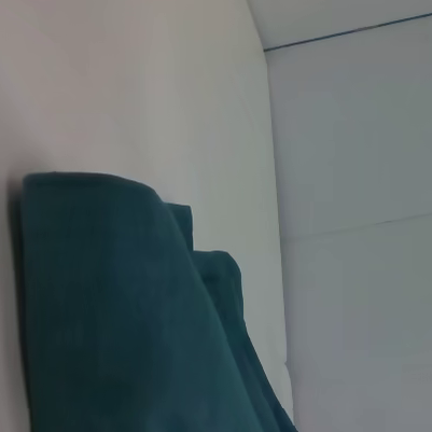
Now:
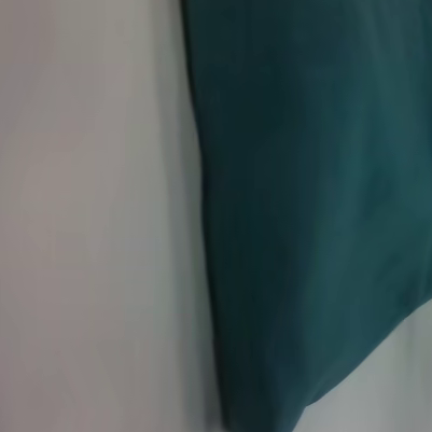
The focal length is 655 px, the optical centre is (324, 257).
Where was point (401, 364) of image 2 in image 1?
out of view
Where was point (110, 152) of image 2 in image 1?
out of view
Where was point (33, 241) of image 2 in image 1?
out of view
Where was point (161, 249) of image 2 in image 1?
out of view
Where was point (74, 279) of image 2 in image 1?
out of view
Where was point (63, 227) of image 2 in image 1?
out of view
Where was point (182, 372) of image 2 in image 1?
out of view
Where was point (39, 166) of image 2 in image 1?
out of view
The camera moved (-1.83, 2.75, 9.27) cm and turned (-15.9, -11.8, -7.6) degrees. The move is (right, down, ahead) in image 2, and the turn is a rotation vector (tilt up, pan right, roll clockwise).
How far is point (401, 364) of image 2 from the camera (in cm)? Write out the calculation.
In image 1: out of view, so can't triangulate
Depth ~ 55.9 cm
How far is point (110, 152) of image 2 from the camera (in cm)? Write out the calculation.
In image 1: out of view, so can't triangulate
Depth ~ 19.0 cm
